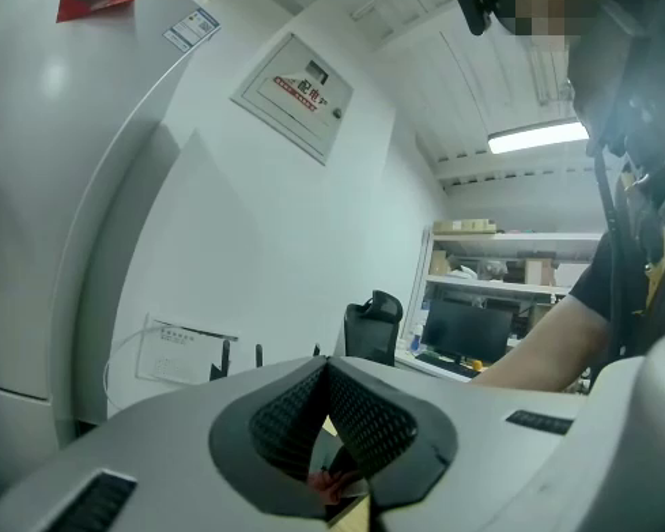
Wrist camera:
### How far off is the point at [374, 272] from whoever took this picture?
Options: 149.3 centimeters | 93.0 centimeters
149.3 centimeters

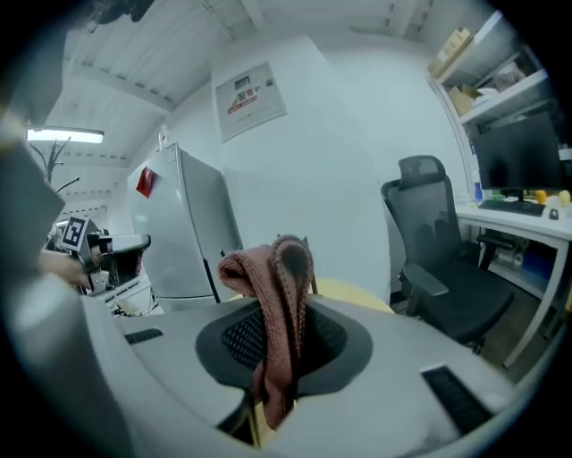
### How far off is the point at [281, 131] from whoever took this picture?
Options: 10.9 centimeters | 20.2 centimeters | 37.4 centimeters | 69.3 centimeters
69.3 centimeters

